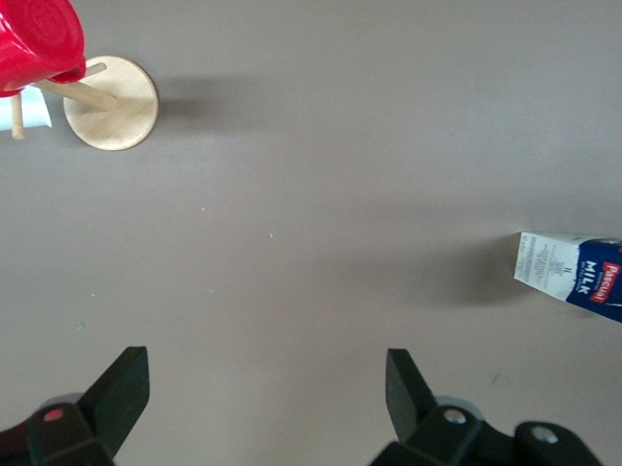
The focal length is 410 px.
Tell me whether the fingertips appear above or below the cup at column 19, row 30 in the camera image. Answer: below
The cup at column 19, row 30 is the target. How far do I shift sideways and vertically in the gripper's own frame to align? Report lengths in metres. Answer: left by 0.17 m, then up by 0.18 m
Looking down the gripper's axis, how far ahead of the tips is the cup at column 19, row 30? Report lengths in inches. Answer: 4 in
